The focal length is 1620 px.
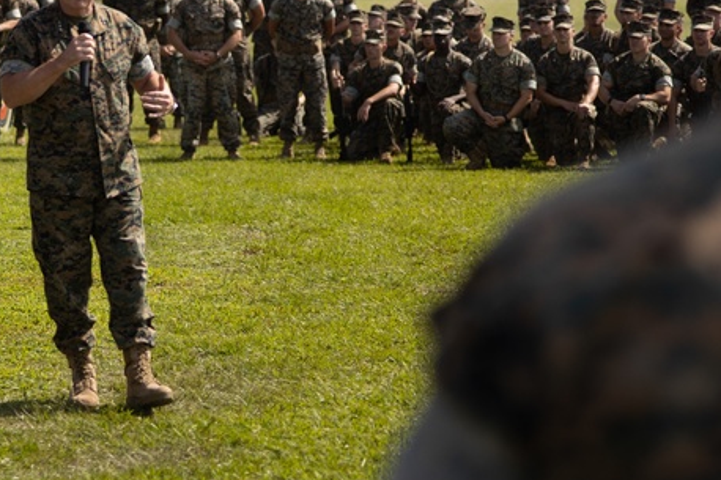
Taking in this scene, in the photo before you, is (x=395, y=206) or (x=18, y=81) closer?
(x=18, y=81)

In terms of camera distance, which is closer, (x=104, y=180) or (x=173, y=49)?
(x=104, y=180)

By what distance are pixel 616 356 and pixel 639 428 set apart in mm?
74

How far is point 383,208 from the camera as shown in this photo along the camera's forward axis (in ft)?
50.8

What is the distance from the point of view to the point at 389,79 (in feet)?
66.9

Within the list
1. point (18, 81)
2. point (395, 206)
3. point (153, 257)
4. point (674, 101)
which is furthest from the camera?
point (674, 101)

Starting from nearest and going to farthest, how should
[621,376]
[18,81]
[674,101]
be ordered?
1. [621,376]
2. [18,81]
3. [674,101]

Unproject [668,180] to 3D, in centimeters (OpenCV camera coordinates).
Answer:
(31, -6, 165)

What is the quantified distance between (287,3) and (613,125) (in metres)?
4.61

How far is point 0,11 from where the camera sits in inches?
782

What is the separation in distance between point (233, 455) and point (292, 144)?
13.6m

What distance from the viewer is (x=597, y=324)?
158 cm

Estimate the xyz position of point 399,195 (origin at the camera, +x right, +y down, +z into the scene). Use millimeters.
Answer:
(392, -448, 16442)

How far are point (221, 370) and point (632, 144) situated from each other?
10.7 metres

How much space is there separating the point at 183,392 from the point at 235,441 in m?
1.03

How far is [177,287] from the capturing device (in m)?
11.9

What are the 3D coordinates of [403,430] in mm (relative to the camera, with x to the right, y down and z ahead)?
(208, 911, 7789)

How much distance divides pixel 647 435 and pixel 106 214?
6.60 m

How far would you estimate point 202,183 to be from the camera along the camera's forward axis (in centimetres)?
1757

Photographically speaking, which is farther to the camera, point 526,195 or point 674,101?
point 674,101

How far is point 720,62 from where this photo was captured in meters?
17.7

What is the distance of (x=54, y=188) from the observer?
26.1 feet

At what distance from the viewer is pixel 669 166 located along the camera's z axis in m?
1.67
